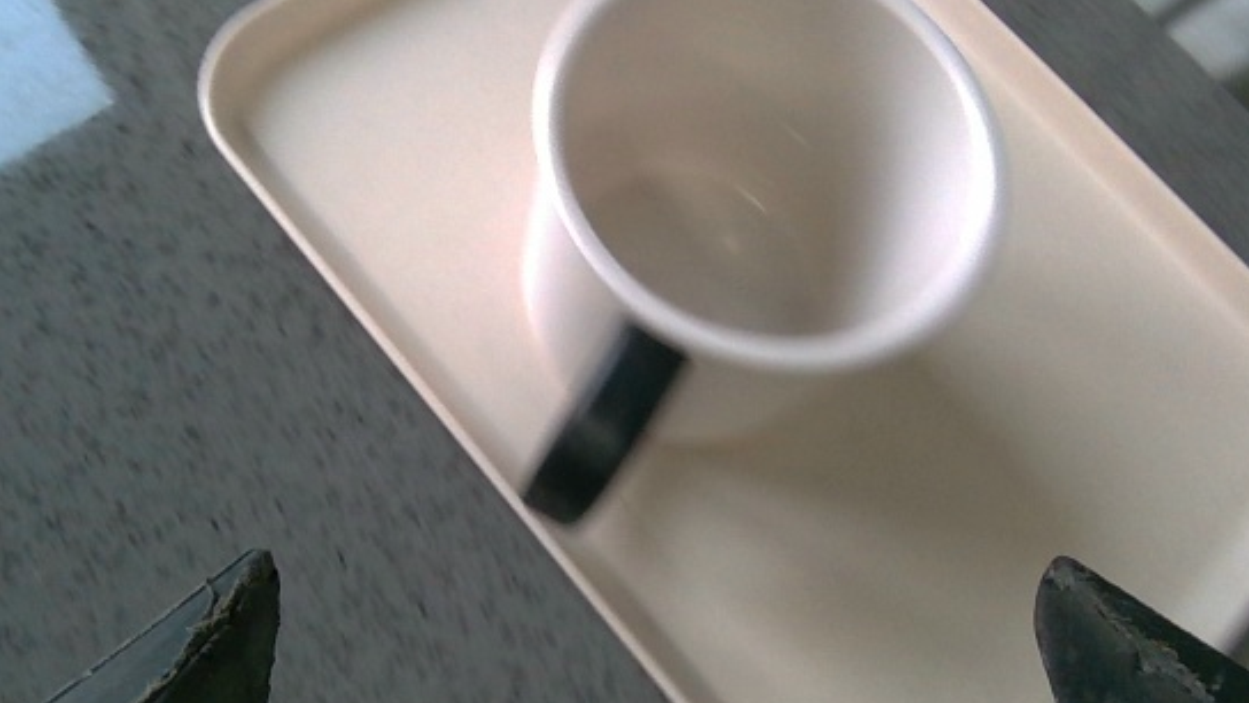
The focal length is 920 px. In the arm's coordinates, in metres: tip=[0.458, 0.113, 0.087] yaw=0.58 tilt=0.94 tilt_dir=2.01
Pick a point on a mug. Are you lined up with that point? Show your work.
Mug: at (770, 194)
Where the gripper would land, going straight down: (495, 682)
Offset right in the image ≈ 0.069 m
Offset up in the image ≈ 0.136 m
Image right, in the arm's axes = (cos(yaw), sin(yaw)) = (cos(0.58), sin(0.58)) = (0.836, 0.548)
Image up, in the arm's axes = (-sin(yaw), cos(yaw)) = (-0.548, 0.836)
Move = offset right × image right + offset up × image up = 0.069 × (0.836, 0.548) + 0.136 × (-0.548, 0.836) = (-0.017, 0.152) m
Target = tip + move = (0.458, 0.113) + (-0.017, 0.152) = (0.441, 0.265) m
Length of the move = √((-0.017)² + 0.152²) = 0.153 m
Lined up (within 0.02 m)? 0.153 ≥ 0.02, so no
